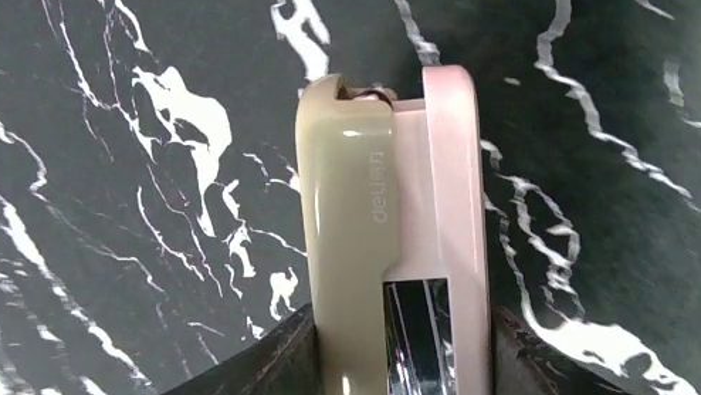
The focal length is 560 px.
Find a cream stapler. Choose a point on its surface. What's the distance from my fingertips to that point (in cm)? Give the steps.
Where the fingertips would meet: at (406, 313), depth ≈ 14.9 cm
Cream stapler: at (388, 165), depth ≈ 11.3 cm
Ahead = object depth - fingertip depth = 11.3 - 14.9 = -3.6 cm
Right of the fingertips ≈ -0.3 cm
Down from the fingertips ≈ -3.5 cm
Total distance = sqrt(ahead^2 + right^2 + down^2) = sqrt((-3.6)^2 + (-0.3)^2 + (-3.5)^2) = 5.0 cm
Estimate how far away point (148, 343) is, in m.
0.237
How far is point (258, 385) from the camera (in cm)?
8.7
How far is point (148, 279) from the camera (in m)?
0.218
